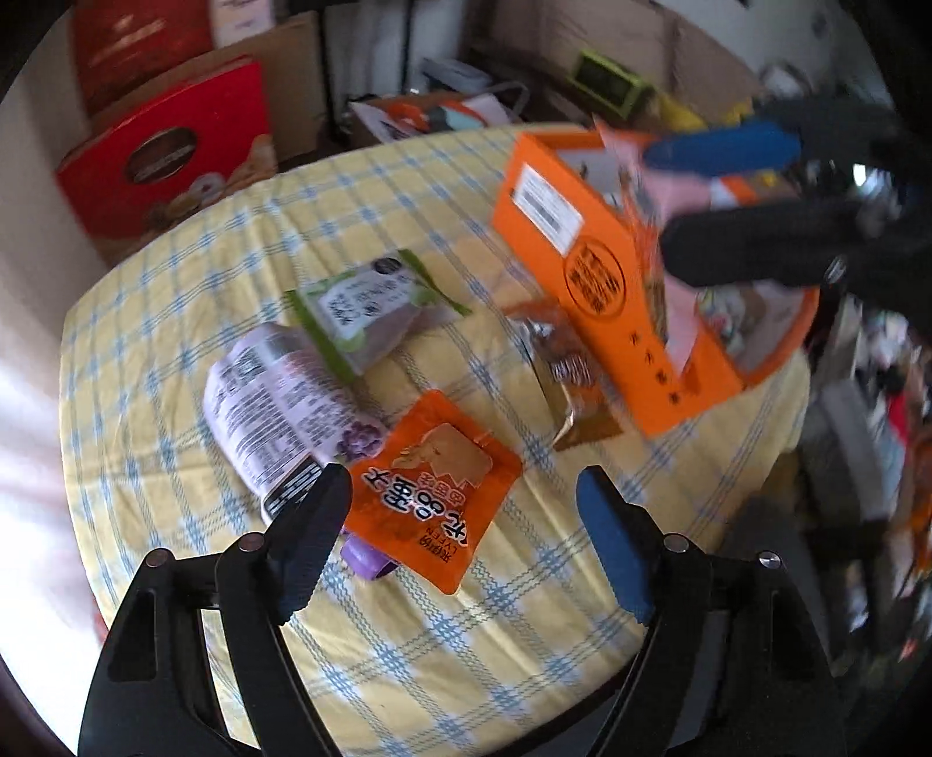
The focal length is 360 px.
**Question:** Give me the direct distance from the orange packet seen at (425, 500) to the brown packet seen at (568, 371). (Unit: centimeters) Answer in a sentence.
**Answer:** I get 9.0 cm.

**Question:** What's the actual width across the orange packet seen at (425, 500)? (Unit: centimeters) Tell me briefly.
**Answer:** Probably around 5.4 cm.

